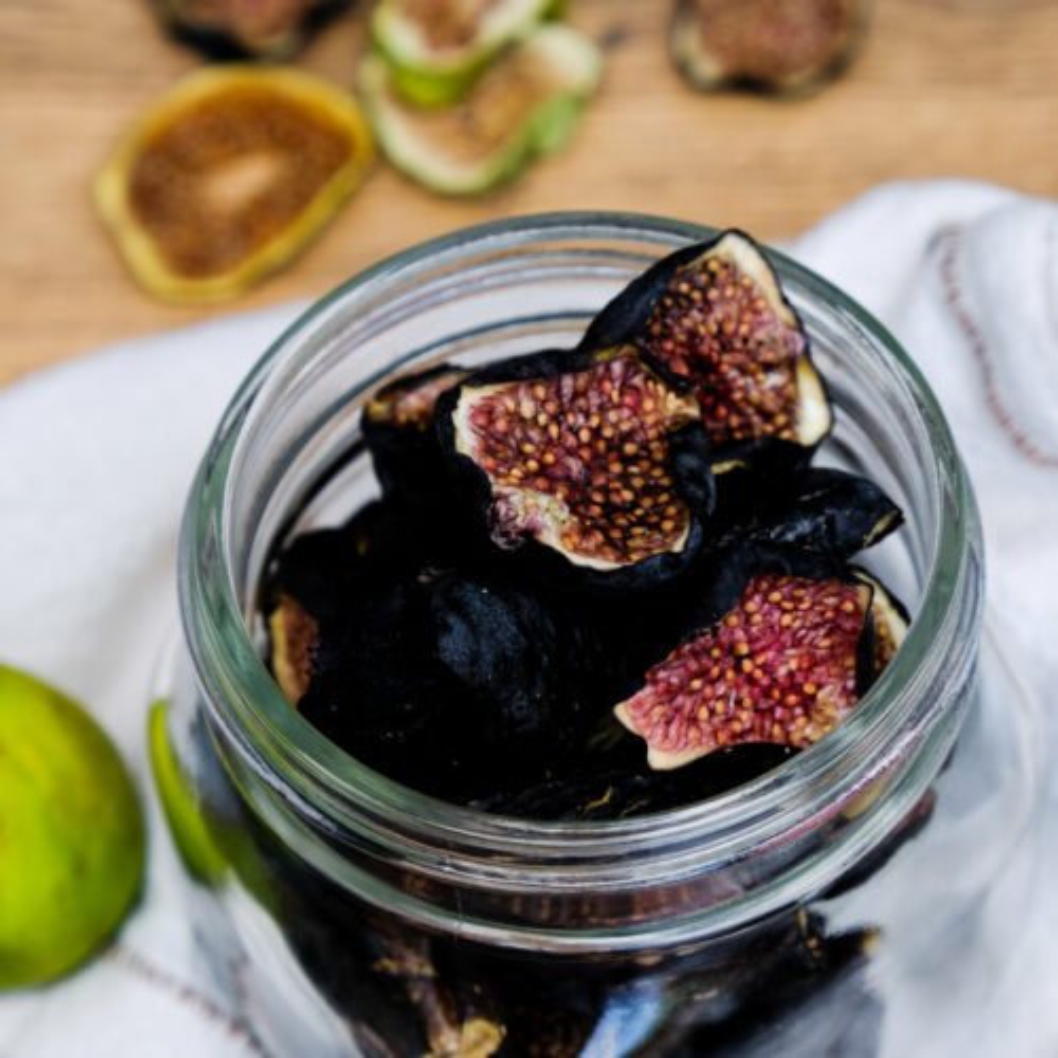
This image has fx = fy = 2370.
By what amount is the surface at 20,521 deeper than the sliced fresh fig at 582,464, in inches? Tell me briefly.
=> by 3.1 inches
Please tell me the depth of the surface at 464,745 as seen from the camera. Measure in inches. Tell me briefly.
=> Maybe 9.1 inches.
I want to know how far the glass jar rim at 561,841 is from the camera. Measure in inches. Answer in a sentence.
=> It's about 8.3 inches away.
How far is the surface at 20,521 away from the surface at 703,832, in inches? Tell me briefly.
=> 5.9 inches
Can you estimate how far the glass jar rim at 561,841 is from the sliced fresh fig at 582,464, in inches? Answer in a sentence.
=> It's about 2.1 inches.
What's the as-the-crow-flies distance from the surface at 602,578 to the surface at 464,745, in inches? Tell me briefly.
=> Roughly 0.8 inches.
In this picture, how far from the camera is the surface at 602,578, in inches? Tell me briefly.
=> Around 8.9 inches.
How far off is the surface at 703,832 from whoever took this picture, in inches? Answer in a sentence.
=> It's about 8.3 inches away.
